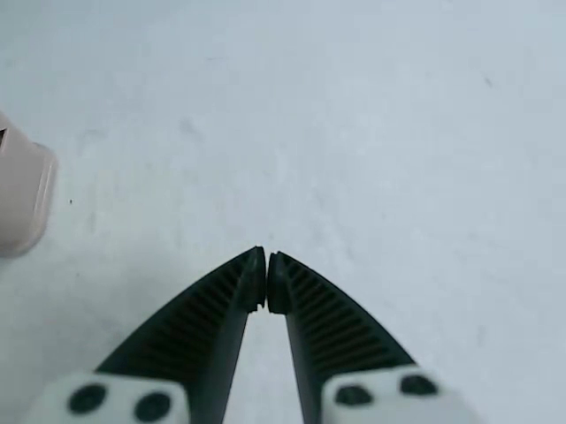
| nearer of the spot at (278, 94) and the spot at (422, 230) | The spot at (422, 230) |
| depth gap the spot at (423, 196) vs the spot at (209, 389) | 0.153 metres |
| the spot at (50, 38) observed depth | 0.281 metres |
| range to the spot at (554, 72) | 0.271 metres |
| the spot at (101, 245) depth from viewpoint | 0.226 metres |
